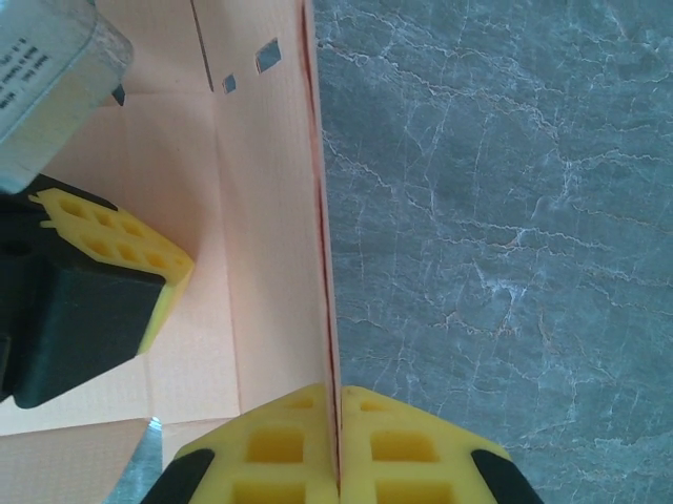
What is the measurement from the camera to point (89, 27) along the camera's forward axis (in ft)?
0.278

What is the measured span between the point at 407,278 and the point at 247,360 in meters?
0.086

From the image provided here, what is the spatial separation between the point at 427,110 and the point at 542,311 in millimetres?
126

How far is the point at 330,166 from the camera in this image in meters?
0.192

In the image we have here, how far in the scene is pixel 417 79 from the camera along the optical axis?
196 mm

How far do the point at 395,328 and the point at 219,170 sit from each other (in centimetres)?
11.4

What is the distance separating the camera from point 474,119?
20.4 cm

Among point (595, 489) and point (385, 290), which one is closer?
point (385, 290)

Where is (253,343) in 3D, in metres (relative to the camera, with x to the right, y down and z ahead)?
(-0.038, 0.041, 0.178)

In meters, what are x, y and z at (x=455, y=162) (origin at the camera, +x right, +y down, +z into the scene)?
(0.057, -0.043, 0.205)

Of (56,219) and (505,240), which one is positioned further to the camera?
(505,240)

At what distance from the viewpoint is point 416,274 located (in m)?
0.208

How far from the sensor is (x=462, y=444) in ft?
0.211

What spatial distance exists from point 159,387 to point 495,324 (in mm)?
171

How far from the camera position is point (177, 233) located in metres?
0.179

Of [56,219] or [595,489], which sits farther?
[595,489]

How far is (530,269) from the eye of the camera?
221 millimetres

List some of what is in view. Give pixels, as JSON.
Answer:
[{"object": "upright panel", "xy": [315, 156]}]
